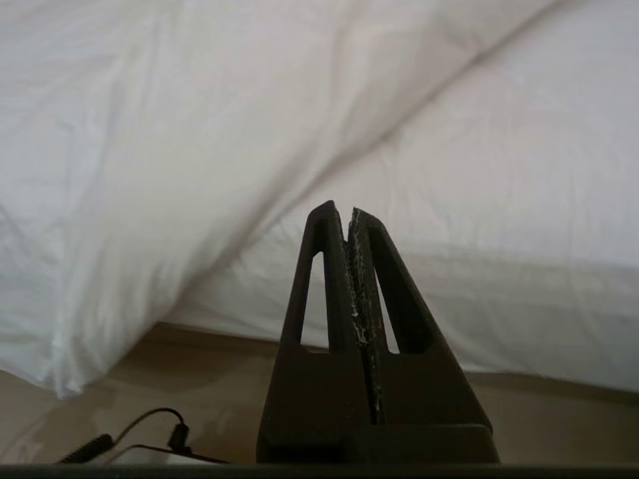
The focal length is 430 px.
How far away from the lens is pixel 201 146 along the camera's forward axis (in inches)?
18.11

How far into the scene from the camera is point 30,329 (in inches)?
23.71

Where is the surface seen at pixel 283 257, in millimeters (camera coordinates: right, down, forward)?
(-42, 21, 499)

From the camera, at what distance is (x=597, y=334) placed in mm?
450

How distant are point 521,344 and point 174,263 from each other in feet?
1.331

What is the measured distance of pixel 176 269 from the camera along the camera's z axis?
19.16 inches

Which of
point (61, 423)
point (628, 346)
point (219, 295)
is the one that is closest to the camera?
point (628, 346)

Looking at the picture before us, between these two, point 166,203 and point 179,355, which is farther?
point 179,355

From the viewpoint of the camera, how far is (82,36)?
76.0 centimetres

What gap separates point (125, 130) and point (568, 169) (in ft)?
1.555

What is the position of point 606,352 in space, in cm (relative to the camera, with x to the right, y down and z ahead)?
(31.4, 12.4, 47.1)

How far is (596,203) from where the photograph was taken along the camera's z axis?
0.412 meters

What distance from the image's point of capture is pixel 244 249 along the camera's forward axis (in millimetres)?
506

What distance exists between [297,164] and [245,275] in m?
0.158

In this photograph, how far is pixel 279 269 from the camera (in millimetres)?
509

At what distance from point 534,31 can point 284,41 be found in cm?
33.7

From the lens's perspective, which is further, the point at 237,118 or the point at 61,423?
the point at 61,423

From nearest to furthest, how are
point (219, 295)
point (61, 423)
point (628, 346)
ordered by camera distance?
point (628, 346) < point (219, 295) < point (61, 423)

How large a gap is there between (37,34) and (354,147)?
2.360 feet

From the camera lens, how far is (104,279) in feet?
1.619

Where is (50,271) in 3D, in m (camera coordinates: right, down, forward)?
(-0.345, 0.041, 0.546)

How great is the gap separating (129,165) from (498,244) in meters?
0.398

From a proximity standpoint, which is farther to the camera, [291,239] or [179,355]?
[179,355]
